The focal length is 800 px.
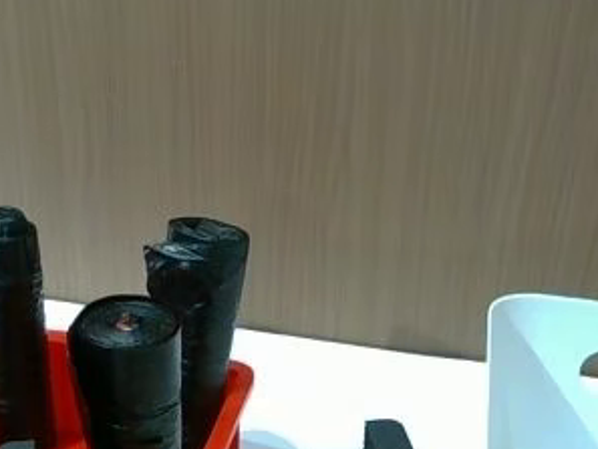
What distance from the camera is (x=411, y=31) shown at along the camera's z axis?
1.801ft

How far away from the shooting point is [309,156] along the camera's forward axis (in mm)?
596

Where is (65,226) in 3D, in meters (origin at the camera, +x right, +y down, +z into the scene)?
(-0.199, 0.002, 0.656)

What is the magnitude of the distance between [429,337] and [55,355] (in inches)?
11.46

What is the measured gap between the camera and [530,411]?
0.505 m

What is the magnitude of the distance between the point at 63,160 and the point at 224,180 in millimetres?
138

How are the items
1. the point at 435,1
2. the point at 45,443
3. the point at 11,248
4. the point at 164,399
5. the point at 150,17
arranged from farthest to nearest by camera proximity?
the point at 150,17 → the point at 435,1 → the point at 45,443 → the point at 11,248 → the point at 164,399

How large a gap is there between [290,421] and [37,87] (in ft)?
1.065

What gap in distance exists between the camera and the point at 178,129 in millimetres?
606

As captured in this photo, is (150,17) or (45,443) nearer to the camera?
(45,443)

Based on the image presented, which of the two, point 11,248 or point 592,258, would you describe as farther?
point 592,258

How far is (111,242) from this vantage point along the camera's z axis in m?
0.654

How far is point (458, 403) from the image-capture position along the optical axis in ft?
1.901

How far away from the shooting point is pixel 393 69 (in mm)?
561

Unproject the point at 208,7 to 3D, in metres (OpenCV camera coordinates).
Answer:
(-0.066, -0.157, 0.566)

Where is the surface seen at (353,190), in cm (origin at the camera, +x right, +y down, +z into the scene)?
(3.8, -2.6, 60.0)

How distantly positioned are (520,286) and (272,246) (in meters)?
0.184

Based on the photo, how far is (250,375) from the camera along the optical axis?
0.465m

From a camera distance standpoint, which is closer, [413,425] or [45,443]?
[45,443]

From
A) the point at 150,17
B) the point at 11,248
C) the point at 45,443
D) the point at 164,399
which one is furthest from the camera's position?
the point at 150,17

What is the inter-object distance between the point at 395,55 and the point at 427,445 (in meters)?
0.262

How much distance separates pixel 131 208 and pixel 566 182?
325 millimetres

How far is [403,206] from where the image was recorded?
0.597m
